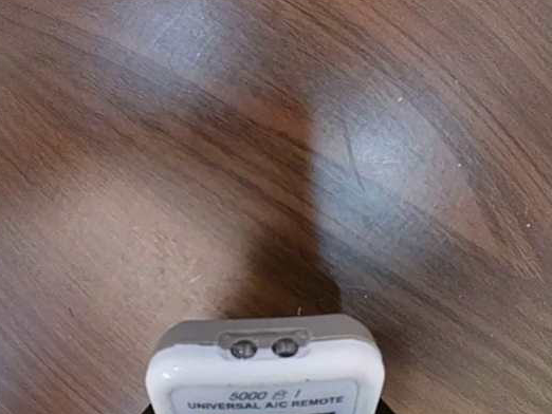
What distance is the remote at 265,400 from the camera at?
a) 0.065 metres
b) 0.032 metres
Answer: a) 0.065 metres
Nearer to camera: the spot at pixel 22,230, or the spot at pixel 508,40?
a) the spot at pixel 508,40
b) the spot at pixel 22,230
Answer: a) the spot at pixel 508,40
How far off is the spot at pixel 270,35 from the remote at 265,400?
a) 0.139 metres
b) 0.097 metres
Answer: b) 0.097 metres
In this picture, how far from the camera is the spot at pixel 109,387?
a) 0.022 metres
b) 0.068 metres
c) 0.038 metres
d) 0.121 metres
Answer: d) 0.121 metres
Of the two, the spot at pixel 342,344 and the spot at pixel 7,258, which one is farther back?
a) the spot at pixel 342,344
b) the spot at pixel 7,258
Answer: b) the spot at pixel 7,258
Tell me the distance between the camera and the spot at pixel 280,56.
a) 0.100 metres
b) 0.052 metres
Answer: a) 0.100 metres
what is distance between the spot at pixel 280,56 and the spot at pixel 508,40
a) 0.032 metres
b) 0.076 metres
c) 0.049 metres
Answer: b) 0.076 metres
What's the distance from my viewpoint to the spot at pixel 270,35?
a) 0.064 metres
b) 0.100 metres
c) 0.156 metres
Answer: b) 0.100 metres
